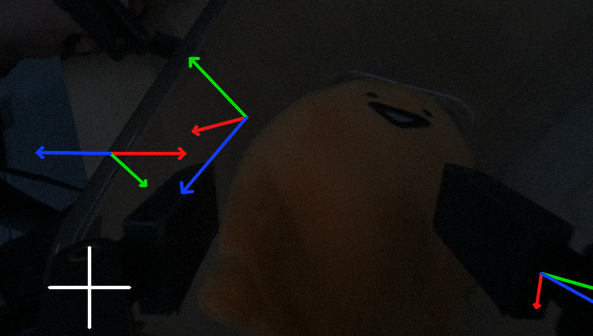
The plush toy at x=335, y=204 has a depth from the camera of eleven centimetres.
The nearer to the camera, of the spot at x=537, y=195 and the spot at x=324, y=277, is the spot at x=324, y=277.
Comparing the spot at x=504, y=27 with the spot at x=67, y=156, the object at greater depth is the spot at x=67, y=156.
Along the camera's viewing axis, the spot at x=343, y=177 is eleven centimetres out.
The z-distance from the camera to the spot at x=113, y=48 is twenty-four centimetres.
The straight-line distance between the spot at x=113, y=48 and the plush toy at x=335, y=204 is twenty-three centimetres.
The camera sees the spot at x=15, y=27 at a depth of twenty-six centimetres.
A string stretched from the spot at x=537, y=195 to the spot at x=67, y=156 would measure one hundred thirty-four centimetres.
